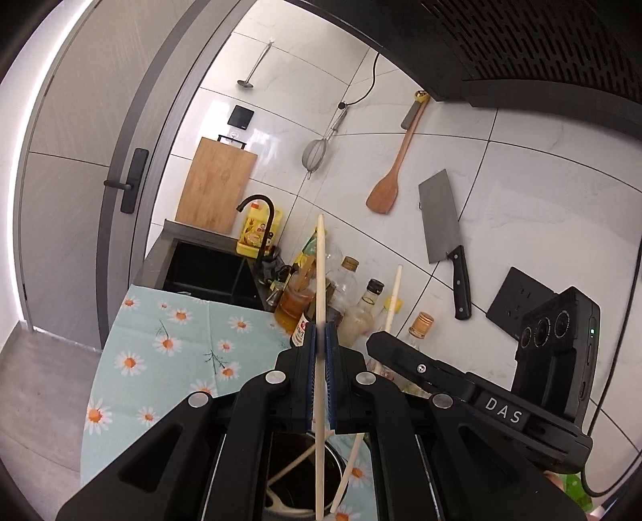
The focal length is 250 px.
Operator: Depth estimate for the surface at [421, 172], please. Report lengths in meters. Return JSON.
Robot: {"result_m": 0.505}
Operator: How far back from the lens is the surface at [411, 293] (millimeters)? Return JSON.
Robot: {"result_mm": 472}
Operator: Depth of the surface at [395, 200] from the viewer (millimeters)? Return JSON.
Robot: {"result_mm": 562}
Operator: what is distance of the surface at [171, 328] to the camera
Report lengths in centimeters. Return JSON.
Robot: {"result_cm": 45.0}
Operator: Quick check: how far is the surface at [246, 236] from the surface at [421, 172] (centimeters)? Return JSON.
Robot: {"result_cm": 74.8}
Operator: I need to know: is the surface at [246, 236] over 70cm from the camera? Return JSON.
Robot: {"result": true}
